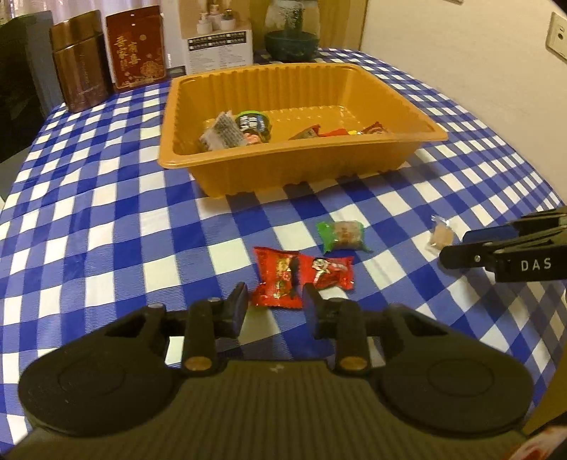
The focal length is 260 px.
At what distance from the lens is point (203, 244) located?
0.21 m

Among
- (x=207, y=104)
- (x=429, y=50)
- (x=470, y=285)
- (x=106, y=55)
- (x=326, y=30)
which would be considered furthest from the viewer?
(x=326, y=30)

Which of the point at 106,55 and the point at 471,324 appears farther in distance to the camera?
the point at 106,55

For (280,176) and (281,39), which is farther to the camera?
(281,39)

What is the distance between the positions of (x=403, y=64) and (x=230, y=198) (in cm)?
64.1

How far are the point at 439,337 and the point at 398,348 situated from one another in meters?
0.01

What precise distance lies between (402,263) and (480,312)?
88 mm

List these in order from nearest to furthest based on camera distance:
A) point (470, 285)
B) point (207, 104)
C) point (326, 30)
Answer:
point (470, 285) → point (207, 104) → point (326, 30)

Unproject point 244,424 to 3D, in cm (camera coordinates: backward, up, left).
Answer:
(-4.1, -4.0, 0.6)

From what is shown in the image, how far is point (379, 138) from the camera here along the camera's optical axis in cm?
20.2

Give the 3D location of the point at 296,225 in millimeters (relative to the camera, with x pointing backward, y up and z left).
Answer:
(-224, -2, -16)

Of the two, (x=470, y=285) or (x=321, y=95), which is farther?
(x=321, y=95)

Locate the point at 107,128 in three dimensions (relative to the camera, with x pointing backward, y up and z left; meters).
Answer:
(-0.325, 0.146, 0.259)

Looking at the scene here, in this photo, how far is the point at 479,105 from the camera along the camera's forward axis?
1.343 feet

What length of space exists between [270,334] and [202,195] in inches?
5.62

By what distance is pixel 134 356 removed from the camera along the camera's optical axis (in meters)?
0.06

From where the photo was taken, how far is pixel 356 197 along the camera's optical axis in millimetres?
247

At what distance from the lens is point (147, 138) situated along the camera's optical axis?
30.2cm

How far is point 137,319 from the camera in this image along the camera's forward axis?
78 mm

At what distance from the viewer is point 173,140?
7.62 inches

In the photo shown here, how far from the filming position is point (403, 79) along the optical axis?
0.52 m

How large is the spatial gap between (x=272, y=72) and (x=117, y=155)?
231mm

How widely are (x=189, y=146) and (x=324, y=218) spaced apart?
0.472ft
